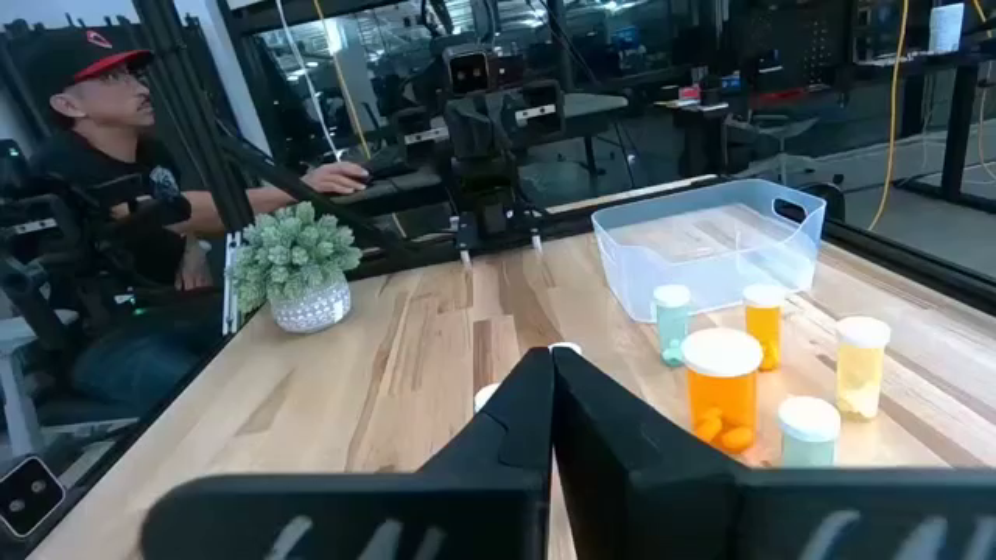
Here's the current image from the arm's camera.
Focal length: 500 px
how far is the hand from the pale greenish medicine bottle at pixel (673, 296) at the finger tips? 29.7 centimeters.
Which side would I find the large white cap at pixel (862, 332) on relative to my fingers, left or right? Right.
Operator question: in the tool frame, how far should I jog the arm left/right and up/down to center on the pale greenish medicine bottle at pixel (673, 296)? Right: 11.2 centimeters, down: 9.1 centimeters.
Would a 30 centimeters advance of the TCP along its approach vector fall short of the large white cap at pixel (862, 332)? No.
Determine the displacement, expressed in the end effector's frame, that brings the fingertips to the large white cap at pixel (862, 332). Right: 19.6 centimeters, down: 7.7 centimeters, forward: 16.9 centimeters.
